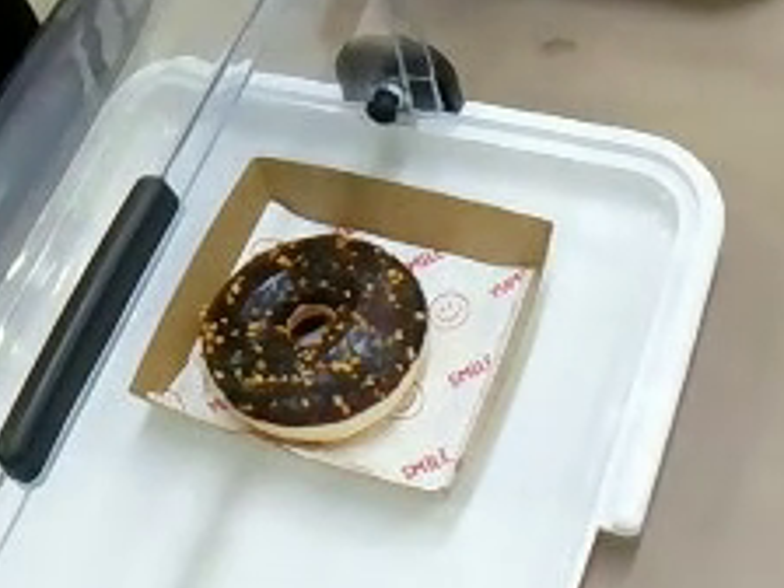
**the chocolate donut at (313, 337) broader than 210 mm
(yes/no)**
no

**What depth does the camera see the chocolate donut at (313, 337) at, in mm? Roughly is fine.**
about 513 mm

